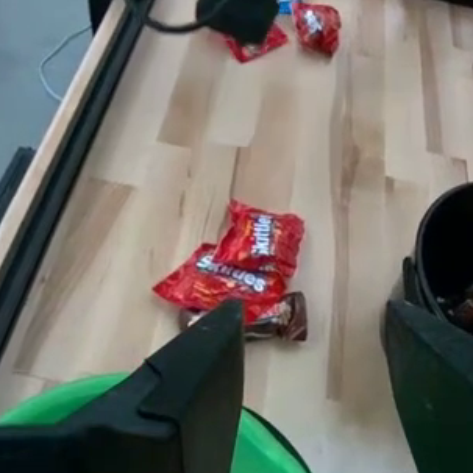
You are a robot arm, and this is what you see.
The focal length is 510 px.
How wide is the red-wrapped candy bar located at <317, 17> from the gripper's point of view (centimeters)? Reply in plain English. It measures about 5 centimetres.
